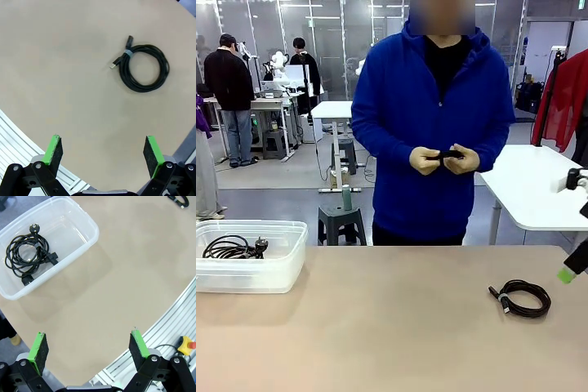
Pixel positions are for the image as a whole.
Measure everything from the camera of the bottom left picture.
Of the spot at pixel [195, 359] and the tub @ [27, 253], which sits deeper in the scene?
spot at pixel [195, 359]
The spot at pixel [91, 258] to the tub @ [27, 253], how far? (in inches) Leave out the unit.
8.9
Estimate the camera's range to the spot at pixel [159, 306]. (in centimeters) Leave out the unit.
51.8
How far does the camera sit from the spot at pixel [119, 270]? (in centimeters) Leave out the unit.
51.0
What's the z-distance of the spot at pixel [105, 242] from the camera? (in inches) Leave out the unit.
20.2
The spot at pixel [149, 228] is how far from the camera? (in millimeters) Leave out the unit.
547
